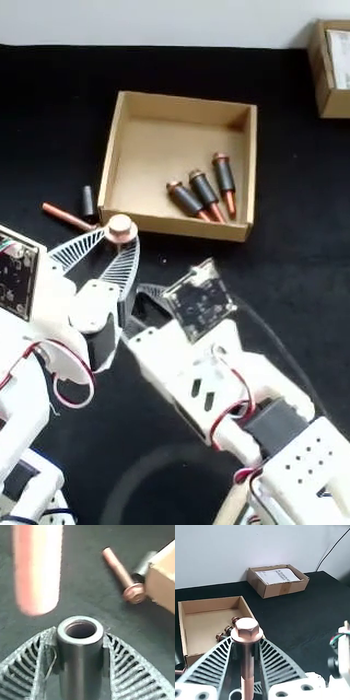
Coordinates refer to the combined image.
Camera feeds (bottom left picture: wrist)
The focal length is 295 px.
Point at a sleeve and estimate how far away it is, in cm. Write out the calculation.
Pixel: (79, 667)
Opposite edges: (59, 662), (103, 662)
Apparent span = 103 − 59 = 44 px
Physical span ≈ 1.8 cm
Depth = focal length × physical span / apparent span = 295 × 1.8 / 44 = 12.1 cm
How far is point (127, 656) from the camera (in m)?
0.111
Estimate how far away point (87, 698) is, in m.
0.133
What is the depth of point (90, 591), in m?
0.298
